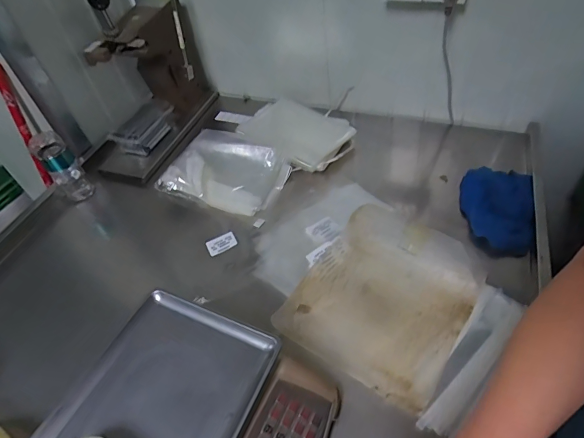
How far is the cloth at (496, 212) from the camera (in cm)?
79.2
